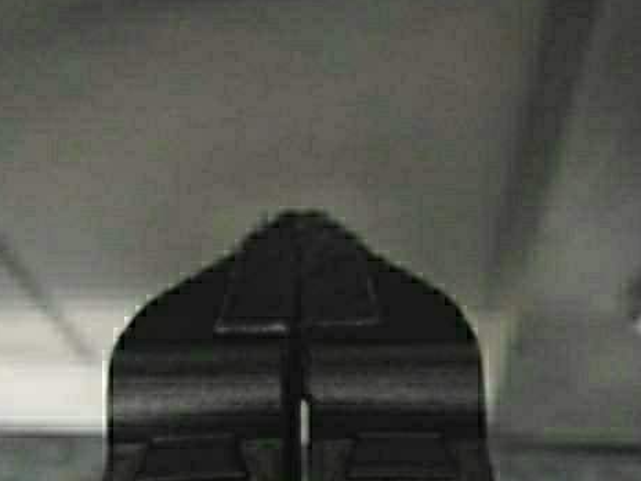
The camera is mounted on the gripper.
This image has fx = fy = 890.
Where along the depth axis is pixel [638, 11], counting from the camera?

25.6 cm

distance from pixel [375, 25] to pixel [638, 11]?

7.8 cm

How far from the camera would you say pixel [305, 80] is?

30.4 cm

How far away does pixel [634, 35] sit from the point where this was shot?

26.7 cm

Tell me the distance from the camera to pixel [493, 270].

45.5 cm

Pixel [460, 154] and pixel [375, 25]: which of them is farther from the lens?

pixel [460, 154]

